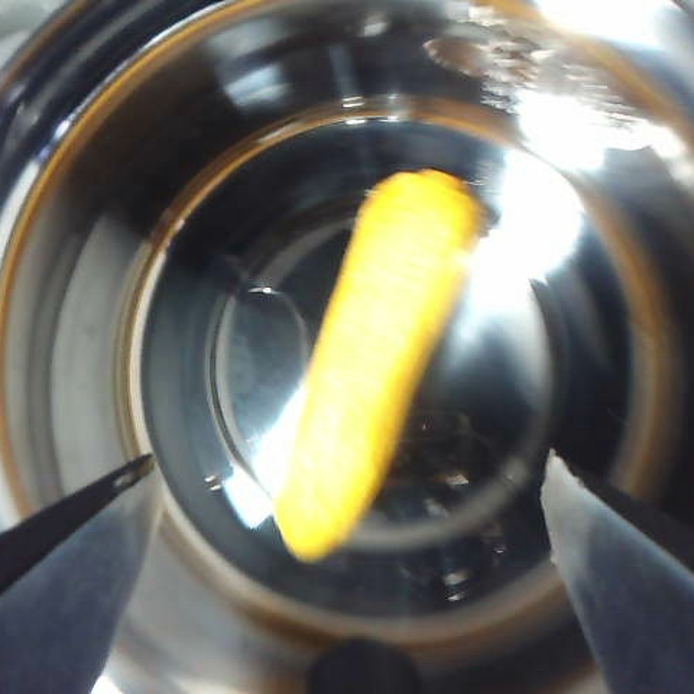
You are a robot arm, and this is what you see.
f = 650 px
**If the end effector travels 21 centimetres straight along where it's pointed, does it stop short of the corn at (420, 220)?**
No.

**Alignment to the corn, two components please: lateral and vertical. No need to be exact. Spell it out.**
Right two centimetres, then up three centimetres.

